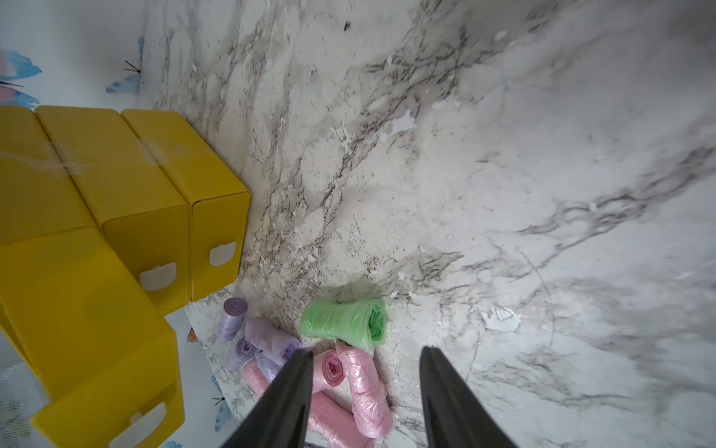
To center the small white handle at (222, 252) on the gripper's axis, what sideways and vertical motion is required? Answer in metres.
0.197 to the left / 0.106 down
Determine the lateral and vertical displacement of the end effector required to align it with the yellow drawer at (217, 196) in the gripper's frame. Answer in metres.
0.174 to the left / 0.021 down
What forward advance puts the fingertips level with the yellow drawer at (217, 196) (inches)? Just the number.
8.6
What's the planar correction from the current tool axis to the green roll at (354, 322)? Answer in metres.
0.006 to the left / 0.091 down
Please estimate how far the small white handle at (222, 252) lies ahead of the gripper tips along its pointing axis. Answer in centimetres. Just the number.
23.5
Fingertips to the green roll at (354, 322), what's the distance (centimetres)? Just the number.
13.8
